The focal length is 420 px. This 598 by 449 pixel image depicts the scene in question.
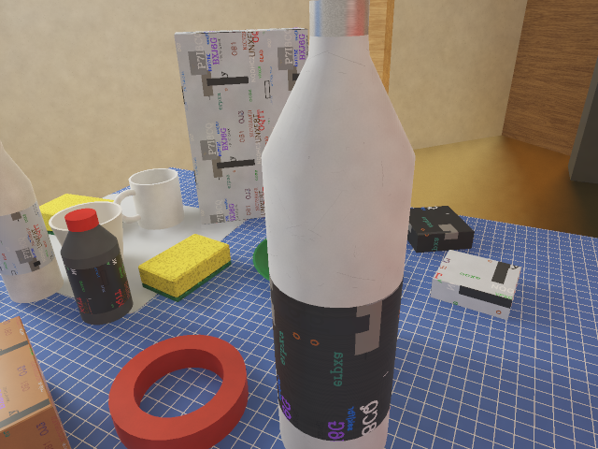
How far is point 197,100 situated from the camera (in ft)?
1.969

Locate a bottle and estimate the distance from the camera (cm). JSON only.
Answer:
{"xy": [95, 268], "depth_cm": 44.2}

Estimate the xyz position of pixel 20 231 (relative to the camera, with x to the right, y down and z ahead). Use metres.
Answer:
(-0.312, 0.008, 0.476)

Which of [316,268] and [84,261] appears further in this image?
[84,261]

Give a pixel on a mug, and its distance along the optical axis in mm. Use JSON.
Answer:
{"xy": [154, 199], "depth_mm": 651}

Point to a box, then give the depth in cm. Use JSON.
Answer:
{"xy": [235, 110], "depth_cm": 61.8}

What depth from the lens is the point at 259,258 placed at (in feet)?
1.806

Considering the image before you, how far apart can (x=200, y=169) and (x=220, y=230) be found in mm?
98

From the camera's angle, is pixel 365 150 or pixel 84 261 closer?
pixel 365 150

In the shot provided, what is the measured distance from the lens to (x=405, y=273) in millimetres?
547

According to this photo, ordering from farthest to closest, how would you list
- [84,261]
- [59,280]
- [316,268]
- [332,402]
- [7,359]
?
1. [59,280]
2. [84,261]
3. [7,359]
4. [332,402]
5. [316,268]

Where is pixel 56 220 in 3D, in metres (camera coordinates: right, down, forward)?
(-0.314, -0.005, 0.550)

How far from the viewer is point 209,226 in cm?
67.8

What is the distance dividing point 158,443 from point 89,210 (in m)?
0.249

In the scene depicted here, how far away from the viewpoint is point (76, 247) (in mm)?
434

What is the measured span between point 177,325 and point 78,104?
2515mm

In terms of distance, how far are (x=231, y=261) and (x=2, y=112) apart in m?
2.508

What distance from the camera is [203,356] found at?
1.323 ft

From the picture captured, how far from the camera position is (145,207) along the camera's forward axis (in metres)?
0.657

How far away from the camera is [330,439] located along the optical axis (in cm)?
29.4
